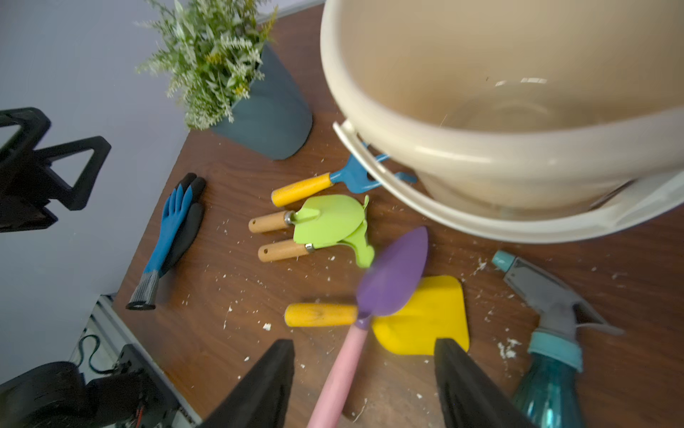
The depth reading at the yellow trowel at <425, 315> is twenty-four centimetres.
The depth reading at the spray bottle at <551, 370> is eighteen centimetres.
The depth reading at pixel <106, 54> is forty-eight centimetres.
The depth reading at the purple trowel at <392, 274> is twenty-five centimetres.
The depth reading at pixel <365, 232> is thirty centimetres.
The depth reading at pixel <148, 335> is forty-four centimetres.
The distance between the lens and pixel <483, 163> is nine centimetres.
